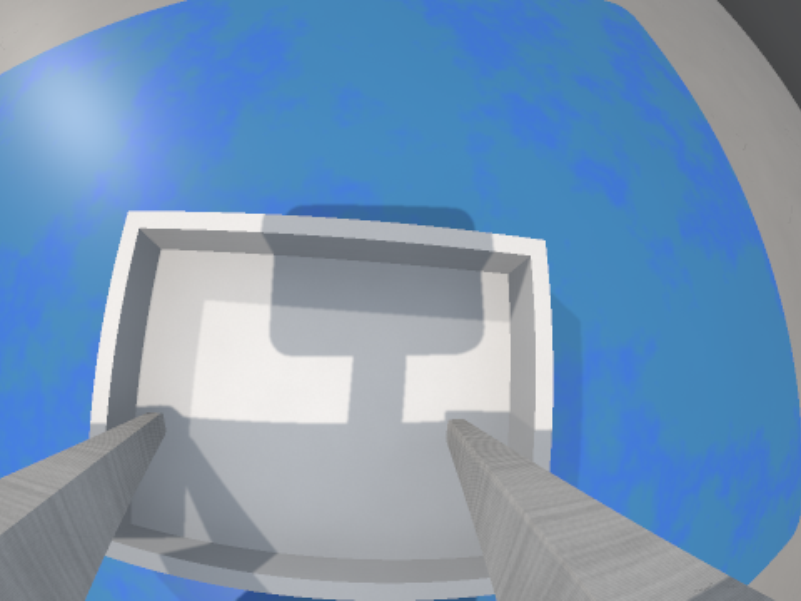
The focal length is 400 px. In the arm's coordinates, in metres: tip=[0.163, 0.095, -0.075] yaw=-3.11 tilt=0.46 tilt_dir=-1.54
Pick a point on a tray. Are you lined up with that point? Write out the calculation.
Tray: pixel (319, 396)
Going straight down, the gripper lands at: (303, 429)
Gap right in the picture ~ 0.004 m
Gap up in the picture ~ 0.010 m
Picture right, in the arm's axes = (cos(yaw), sin(yaw)) = (cos(-3.11), sin(-3.11)) = (-1.000, -0.032)
Picture up, in the arm's axes = (-sin(yaw), cos(yaw)) = (0.032, -1.000)
Move = gap right * picture right + gap up * picture up = 0.004 * (-1.000, -0.032) + 0.010 * (0.032, -1.000) = (-0.004, -0.010) m
New position = tip + move = (0.163, 0.095) + (-0.004, -0.010) = (0.159, 0.085) m
Distance to move = sqrt((-0.004)**2 + (-0.010)**2) = 0.011 m
Lined up (within 0.02 m)? 0.011 < 0.02, so yes
